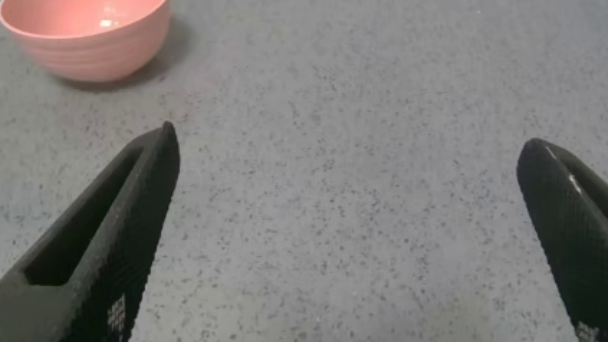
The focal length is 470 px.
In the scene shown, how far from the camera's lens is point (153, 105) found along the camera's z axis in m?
0.42

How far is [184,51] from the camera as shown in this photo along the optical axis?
48.5cm

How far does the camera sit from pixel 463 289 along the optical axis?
0.29m

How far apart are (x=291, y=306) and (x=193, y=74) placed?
0.875ft

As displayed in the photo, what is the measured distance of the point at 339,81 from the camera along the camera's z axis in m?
0.45

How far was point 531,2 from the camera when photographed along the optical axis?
55.8 cm

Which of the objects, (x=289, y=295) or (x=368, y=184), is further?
(x=368, y=184)

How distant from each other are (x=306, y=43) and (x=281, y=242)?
10.03 inches

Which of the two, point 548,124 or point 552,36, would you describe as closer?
point 548,124

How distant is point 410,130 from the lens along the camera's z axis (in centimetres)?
39.6

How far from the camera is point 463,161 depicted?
36.9 cm

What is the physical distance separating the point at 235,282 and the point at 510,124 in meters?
0.27

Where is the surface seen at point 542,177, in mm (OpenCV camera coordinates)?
(58, 2, 112)

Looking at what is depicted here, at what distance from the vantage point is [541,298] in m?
0.28

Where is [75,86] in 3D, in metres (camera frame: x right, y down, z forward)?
(-0.217, -0.080, 0.444)

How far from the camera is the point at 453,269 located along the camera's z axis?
0.30 meters

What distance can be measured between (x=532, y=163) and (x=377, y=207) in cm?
22.1

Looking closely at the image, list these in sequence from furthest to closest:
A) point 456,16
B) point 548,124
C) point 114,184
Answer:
1. point 456,16
2. point 548,124
3. point 114,184

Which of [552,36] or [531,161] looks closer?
[531,161]

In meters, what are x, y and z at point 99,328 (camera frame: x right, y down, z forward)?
(-0.035, 0.027, 0.080)

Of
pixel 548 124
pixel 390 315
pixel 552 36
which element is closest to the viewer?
pixel 390 315

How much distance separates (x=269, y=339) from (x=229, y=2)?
1.402ft

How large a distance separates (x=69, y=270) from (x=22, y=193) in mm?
313
